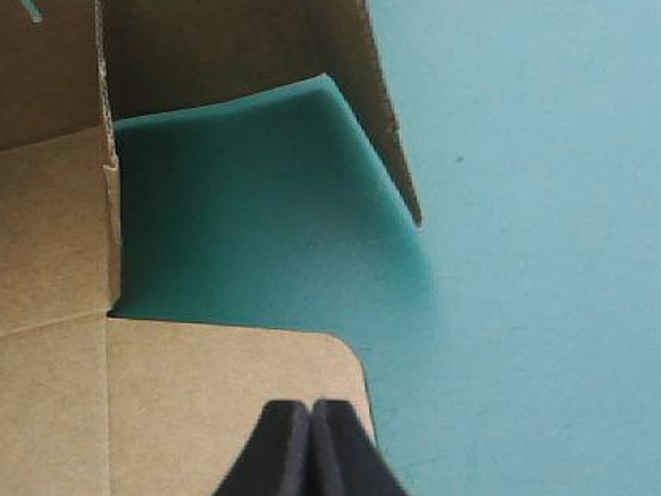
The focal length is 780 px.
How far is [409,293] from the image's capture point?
0.977ft

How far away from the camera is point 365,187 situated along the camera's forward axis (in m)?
0.32

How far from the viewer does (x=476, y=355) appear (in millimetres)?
282

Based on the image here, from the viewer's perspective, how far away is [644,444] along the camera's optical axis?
0.26m

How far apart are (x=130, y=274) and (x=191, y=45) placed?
9.8 centimetres

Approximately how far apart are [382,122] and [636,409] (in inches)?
5.07

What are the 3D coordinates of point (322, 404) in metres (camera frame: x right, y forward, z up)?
(-0.001, 0.116, -0.023)

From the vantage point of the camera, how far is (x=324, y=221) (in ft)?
1.05

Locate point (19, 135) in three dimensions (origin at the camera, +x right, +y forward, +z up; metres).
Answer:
(-0.142, 0.353, 0.051)

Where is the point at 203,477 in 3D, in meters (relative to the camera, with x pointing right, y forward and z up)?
(-0.045, 0.278, -0.082)

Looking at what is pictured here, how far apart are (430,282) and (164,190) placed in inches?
4.91

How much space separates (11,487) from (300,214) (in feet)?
0.50

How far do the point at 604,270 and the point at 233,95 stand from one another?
0.17 m

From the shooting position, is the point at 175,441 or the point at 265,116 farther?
the point at 265,116

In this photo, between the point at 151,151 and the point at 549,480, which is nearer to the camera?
the point at 549,480

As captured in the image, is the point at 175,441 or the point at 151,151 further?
the point at 151,151

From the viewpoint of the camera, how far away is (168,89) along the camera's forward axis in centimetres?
34.1

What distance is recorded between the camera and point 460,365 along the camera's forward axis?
0.922ft

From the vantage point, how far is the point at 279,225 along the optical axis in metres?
0.32

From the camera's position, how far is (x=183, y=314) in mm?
312

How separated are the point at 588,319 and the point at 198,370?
0.14 metres
